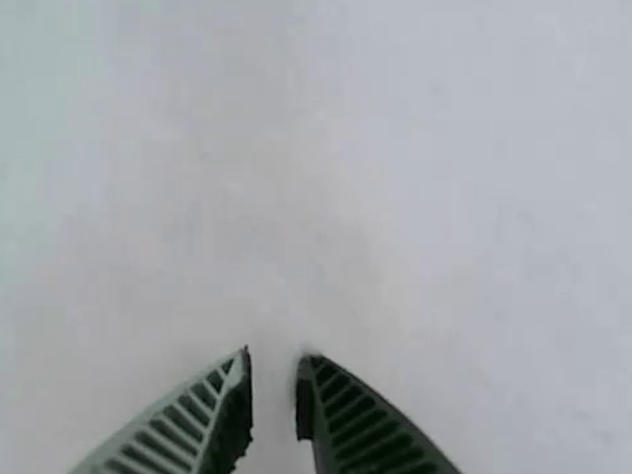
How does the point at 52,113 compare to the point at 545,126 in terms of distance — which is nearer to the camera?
the point at 545,126

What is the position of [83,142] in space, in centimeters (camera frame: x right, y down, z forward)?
(-6.8, -2.8, 17.1)

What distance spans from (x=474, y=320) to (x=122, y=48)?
12.3cm

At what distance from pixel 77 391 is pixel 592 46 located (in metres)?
0.156

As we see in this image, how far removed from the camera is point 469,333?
131 mm

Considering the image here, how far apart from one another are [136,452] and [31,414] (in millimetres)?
95

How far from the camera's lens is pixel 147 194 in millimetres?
163

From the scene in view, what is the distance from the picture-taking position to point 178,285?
157 mm

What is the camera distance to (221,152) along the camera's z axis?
156 millimetres

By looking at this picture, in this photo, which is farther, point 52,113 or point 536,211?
point 52,113

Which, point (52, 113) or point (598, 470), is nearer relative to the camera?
point (598, 470)

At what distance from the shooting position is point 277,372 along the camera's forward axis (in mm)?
145

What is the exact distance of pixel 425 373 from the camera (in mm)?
133

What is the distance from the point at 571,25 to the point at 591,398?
7.9cm

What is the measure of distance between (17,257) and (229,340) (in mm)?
76

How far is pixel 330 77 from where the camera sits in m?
0.148

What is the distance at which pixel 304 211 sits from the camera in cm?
14.7

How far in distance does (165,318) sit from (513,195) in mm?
93

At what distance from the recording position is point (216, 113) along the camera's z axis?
158mm

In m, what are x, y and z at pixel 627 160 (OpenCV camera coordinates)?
(0.063, -0.015, 0.125)

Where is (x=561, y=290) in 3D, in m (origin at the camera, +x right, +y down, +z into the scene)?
(0.051, 0.011, 0.126)
